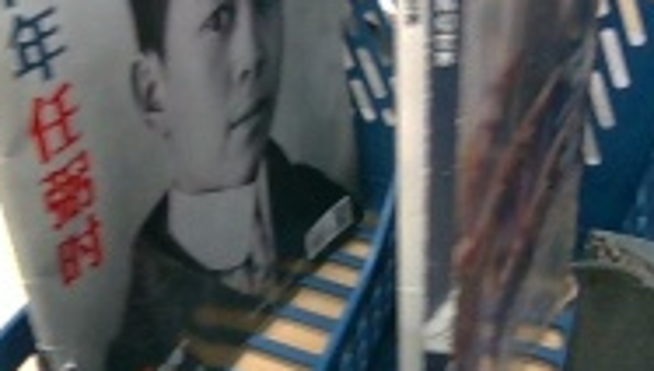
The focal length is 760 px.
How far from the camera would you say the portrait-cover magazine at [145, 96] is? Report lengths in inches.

Depth: 8.5in.

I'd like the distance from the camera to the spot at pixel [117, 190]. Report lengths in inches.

About 8.3in from the camera.

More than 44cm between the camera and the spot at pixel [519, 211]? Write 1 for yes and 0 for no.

0

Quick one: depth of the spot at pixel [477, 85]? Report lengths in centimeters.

Close to 15.0cm.

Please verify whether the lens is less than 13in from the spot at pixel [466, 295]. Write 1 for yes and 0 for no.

1

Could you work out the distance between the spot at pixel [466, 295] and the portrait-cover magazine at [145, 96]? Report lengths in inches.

Around 4.2in, point to point.

